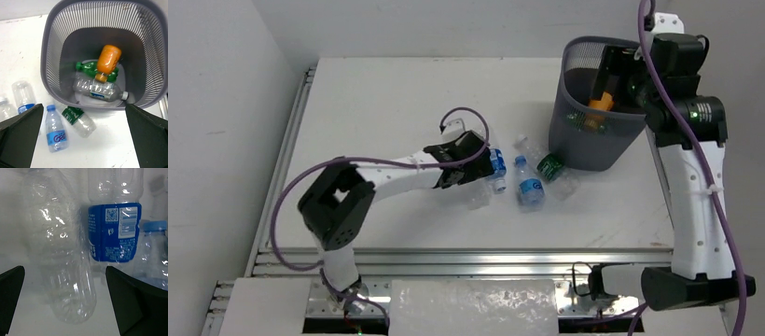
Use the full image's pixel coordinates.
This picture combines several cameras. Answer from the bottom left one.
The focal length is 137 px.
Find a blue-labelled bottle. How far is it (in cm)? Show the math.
Position in the image: (114, 220)
Edges: (88, 225), (138, 225)
Size in the image = 138 - 88 = 50 px
Physical size: about 5.6 cm
Depth = focal length * physical size / size in the image = 137 * 5.6 / 50 = 15.3 cm
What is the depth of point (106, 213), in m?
0.15
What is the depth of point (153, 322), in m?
0.07
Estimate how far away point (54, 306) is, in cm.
21.4
